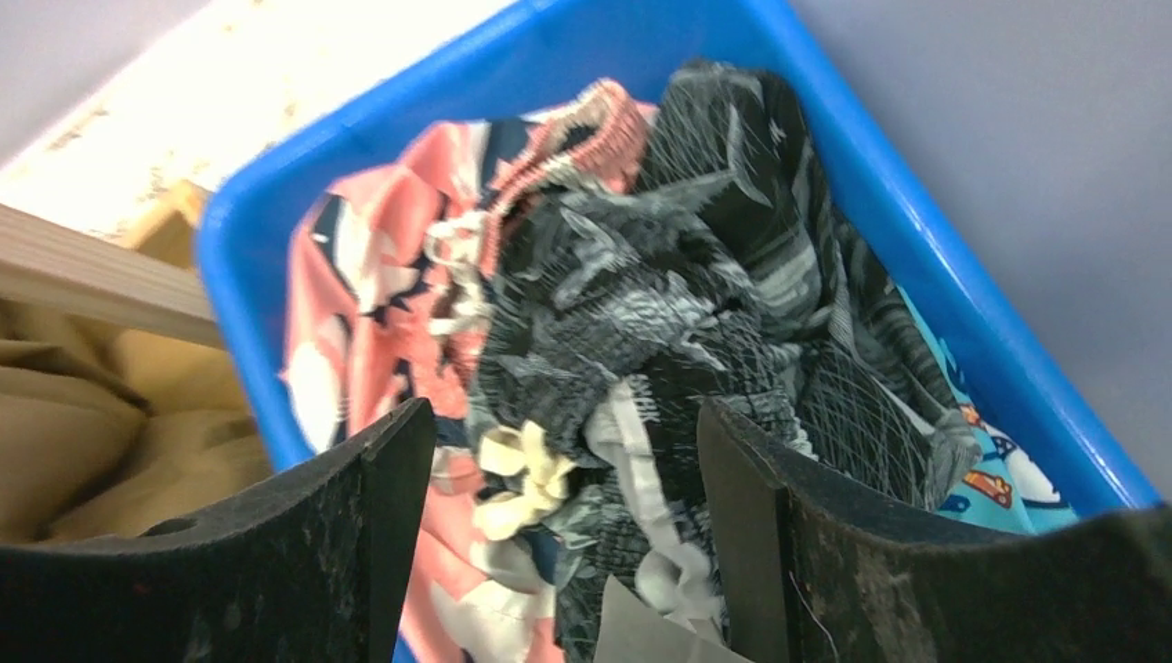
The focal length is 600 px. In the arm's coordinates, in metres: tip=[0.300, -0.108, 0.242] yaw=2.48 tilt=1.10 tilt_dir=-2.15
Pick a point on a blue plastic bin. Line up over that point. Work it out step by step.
Blue plastic bin: at (899, 207)
Where the gripper would land: (611, 430)
Offset right in the picture: about 0.119 m
Offset up in the picture: about 0.093 m
Picture right, in the arm's axes = (cos(yaw), sin(yaw)) = (cos(2.48), sin(2.48)) = (-0.789, 0.614)
Picture up, in the arm's axes = (-sin(yaw), cos(yaw)) = (-0.614, -0.789)
Move = offset right * picture right + offset up * picture up = 0.119 * (-0.789, 0.614) + 0.093 * (-0.614, -0.789) = (-0.151, 0.000) m
Target = tip + move = (0.300, -0.108) + (-0.151, 0.000) = (0.149, -0.108) m
Distance to move = sqrt((-0.151)^2 + 0.000^2) = 0.151 m
Lined up before moving (within 0.02 m)? 0.151 >= 0.02, so no
